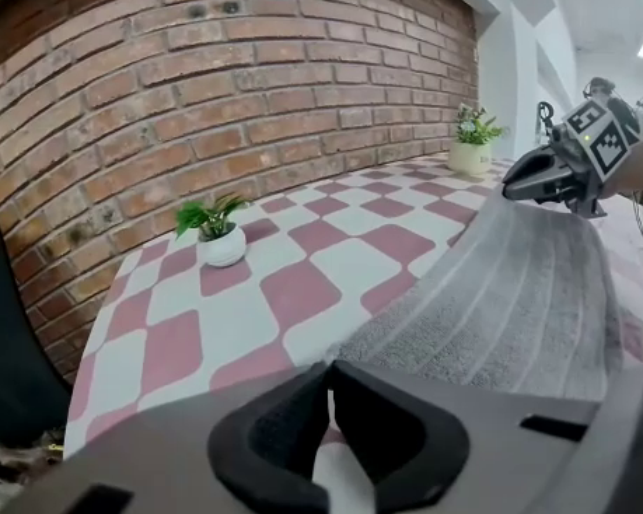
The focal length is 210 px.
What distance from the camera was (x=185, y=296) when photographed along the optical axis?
228 millimetres

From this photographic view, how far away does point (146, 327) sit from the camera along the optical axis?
192 mm

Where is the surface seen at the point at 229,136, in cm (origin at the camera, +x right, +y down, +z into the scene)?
(-20.0, -25.9, 40.0)

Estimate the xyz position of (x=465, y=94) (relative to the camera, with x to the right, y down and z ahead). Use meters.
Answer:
(0.632, -0.721, 0.682)

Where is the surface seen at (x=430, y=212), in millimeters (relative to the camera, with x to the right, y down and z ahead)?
(174, -72, 310)

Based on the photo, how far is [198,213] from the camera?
23.3 cm

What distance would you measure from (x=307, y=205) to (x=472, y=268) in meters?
0.305

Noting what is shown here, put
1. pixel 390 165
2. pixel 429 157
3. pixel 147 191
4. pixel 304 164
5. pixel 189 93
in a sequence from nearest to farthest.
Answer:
pixel 189 93
pixel 147 191
pixel 304 164
pixel 390 165
pixel 429 157

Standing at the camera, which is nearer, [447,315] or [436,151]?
[447,315]

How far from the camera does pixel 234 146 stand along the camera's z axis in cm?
41.4

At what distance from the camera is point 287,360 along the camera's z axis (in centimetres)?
14.8

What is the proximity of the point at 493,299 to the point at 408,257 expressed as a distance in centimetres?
9.9

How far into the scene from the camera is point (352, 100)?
1.608ft

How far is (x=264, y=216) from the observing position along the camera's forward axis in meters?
0.393

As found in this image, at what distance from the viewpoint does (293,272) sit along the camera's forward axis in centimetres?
23.6

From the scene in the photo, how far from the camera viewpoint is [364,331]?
0.154 m

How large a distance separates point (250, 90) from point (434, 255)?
18.89 inches

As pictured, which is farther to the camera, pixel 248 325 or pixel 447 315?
pixel 248 325

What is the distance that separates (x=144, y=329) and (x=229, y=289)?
0.108m

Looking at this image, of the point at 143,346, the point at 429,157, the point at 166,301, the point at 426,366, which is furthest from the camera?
the point at 429,157

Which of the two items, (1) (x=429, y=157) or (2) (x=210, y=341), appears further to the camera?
(1) (x=429, y=157)

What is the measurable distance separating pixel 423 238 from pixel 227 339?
0.246 m

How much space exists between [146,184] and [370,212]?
1.474 ft
